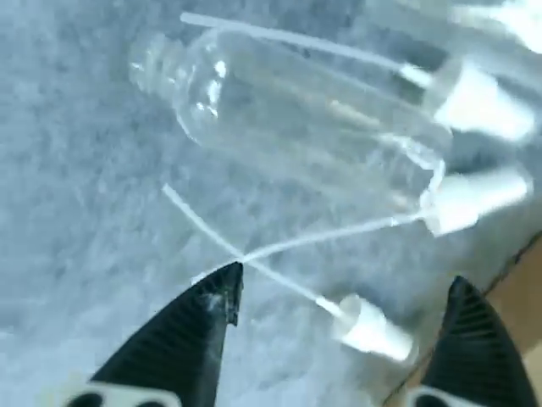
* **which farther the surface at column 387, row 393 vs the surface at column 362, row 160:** The surface at column 387, row 393.
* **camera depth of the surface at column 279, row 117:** 6.3 inches.
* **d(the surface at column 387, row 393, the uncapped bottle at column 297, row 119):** 6.5 inches.
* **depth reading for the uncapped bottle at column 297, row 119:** 6.3 inches.
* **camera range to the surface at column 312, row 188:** 6.8 inches.
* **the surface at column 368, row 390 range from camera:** 8.6 inches.
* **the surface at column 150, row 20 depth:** 5.7 inches.
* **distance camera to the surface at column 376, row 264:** 7.4 inches.
